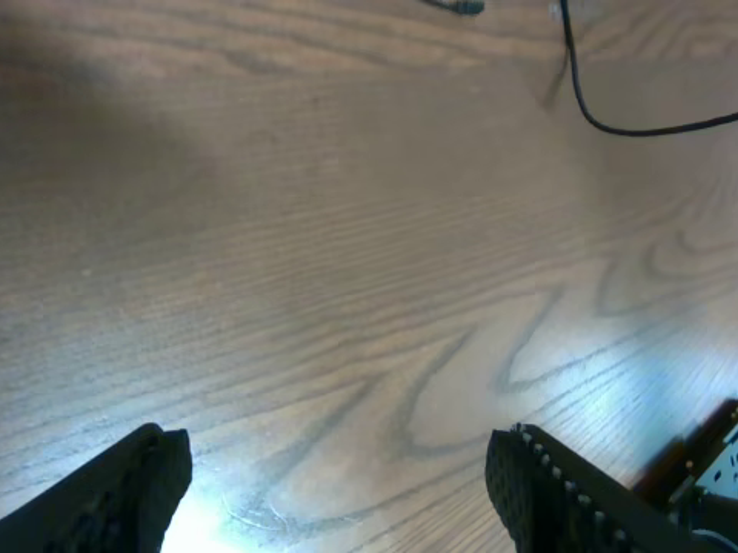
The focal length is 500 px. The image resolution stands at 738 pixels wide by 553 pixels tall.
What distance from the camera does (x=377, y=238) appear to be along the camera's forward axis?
0.995 feet

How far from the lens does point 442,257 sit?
1.094 feet

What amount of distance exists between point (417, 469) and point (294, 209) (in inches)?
6.81

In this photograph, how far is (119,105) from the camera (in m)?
0.222

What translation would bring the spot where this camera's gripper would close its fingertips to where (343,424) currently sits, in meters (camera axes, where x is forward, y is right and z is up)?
(0.183, -0.008, -0.049)

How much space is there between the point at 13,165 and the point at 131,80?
0.065m

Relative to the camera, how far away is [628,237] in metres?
0.478

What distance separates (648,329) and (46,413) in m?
0.489

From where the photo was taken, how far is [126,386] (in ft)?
0.702

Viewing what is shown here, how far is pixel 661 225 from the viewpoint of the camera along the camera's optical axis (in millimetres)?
519

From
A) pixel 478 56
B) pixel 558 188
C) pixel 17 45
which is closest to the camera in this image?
pixel 17 45

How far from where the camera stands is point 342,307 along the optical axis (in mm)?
284

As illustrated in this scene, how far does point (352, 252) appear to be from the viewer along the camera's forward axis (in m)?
0.292

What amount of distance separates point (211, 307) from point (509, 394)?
0.224m

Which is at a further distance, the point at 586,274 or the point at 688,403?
the point at 688,403

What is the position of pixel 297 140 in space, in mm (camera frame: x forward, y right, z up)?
(276, -40, 76)

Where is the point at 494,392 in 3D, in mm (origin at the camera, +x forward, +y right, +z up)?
(352, 86, -81)

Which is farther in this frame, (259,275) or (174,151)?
(259,275)

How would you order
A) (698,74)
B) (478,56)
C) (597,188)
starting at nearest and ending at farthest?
(478,56) < (597,188) < (698,74)

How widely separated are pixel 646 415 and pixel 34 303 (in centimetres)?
49.0

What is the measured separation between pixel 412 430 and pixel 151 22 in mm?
264

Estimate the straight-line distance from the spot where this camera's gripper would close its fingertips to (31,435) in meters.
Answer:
0.164

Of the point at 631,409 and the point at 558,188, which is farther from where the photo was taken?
the point at 631,409

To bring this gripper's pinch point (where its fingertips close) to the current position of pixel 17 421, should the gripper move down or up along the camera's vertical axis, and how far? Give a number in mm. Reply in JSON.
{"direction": "down", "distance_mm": 24}

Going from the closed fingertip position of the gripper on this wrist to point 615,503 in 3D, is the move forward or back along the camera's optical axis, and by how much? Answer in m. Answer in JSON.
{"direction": "back", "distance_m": 0.028}

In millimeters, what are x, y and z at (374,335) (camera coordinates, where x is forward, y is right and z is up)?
(295, 3, -35)

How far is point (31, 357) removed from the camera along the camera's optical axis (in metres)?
0.194
